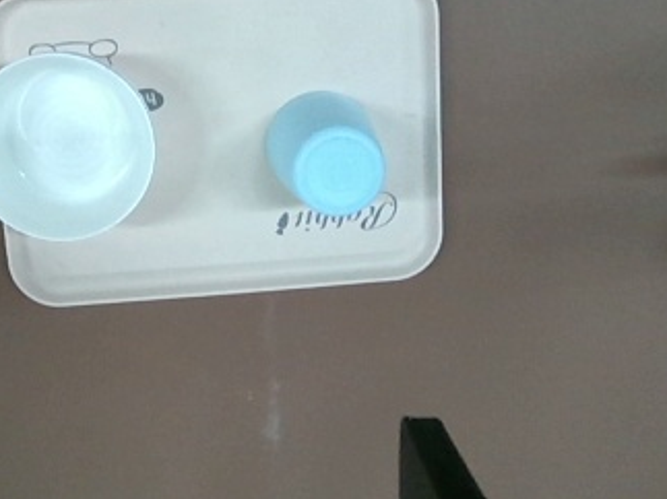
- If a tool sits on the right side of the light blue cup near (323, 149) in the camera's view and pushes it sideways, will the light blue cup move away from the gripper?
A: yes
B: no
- B
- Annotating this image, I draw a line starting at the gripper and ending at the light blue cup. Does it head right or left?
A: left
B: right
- B
